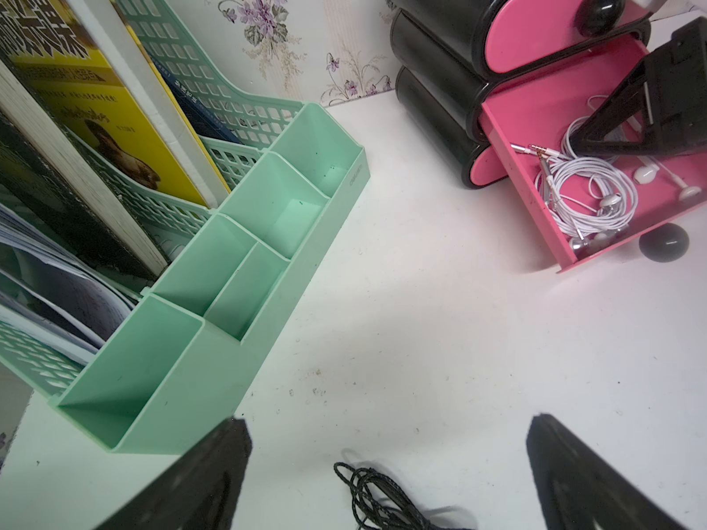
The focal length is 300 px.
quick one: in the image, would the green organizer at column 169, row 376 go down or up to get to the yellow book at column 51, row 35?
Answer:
up
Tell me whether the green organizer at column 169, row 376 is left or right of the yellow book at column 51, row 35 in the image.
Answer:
right
